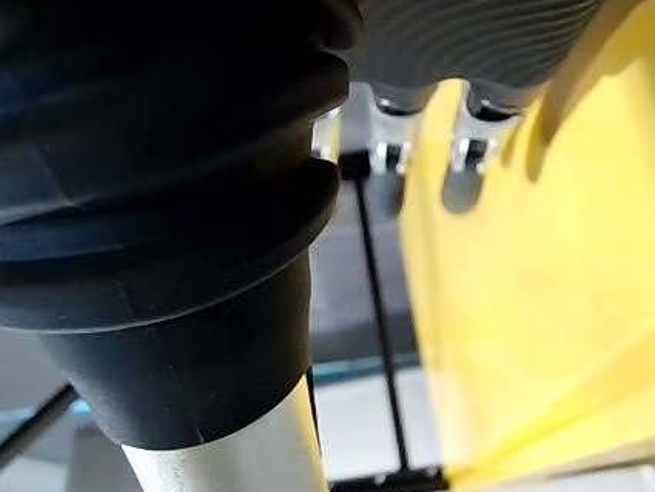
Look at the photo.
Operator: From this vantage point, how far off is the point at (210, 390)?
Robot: 7.2 centimetres.
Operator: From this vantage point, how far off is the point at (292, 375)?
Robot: 7.9 centimetres.
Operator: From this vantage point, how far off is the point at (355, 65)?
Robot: 10.1 centimetres.
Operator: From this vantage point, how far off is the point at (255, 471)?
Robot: 8.1 centimetres.
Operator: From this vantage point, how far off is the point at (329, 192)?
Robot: 6.8 centimetres.
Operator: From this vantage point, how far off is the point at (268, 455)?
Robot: 8.2 centimetres.
